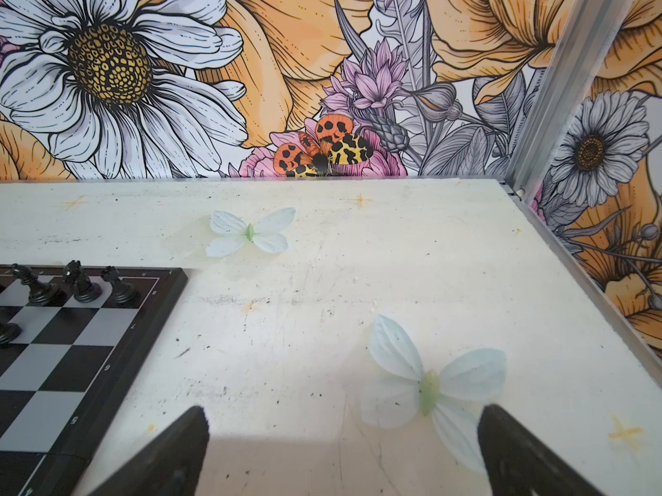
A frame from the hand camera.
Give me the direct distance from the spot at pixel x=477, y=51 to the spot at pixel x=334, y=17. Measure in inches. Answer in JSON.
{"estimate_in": 7.1}
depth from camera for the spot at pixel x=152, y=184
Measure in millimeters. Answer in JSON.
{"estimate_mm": 419}
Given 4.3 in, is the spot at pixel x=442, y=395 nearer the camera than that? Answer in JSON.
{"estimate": false}
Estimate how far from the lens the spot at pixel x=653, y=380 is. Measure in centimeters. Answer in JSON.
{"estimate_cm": 19.0}
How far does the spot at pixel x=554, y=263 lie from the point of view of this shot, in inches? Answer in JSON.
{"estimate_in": 10.9}
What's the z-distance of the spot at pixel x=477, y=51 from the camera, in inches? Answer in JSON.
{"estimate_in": 13.8}
